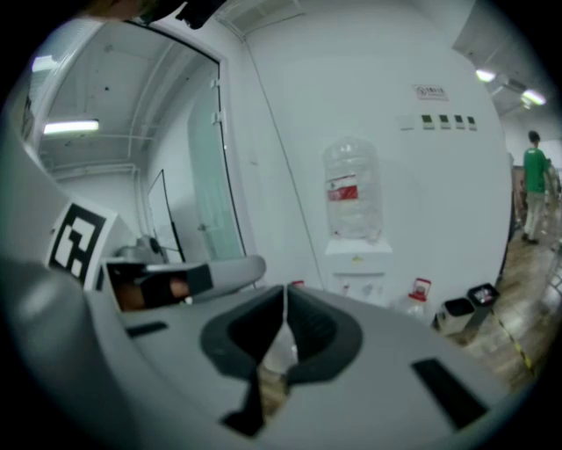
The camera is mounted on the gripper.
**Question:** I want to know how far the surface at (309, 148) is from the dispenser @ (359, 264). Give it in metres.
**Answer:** 0.691m

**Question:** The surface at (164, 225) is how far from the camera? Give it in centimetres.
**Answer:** 123.2cm

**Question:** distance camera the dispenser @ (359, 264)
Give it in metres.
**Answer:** 0.499m

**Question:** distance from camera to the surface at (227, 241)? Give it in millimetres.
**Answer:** 858mm

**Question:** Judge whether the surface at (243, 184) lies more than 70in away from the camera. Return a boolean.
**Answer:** false

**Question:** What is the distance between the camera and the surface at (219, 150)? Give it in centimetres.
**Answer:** 70.0cm

